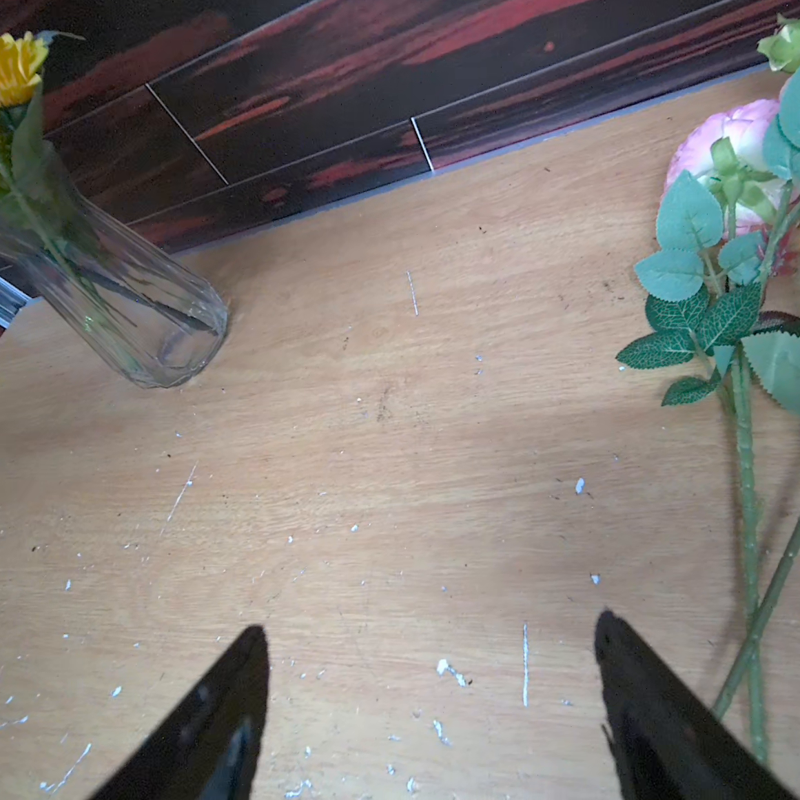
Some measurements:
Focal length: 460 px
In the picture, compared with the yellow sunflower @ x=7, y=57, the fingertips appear lower.
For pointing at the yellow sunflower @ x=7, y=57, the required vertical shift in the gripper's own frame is up.
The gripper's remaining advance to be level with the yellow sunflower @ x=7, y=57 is 10.2 in.
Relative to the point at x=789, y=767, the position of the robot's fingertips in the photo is higher.
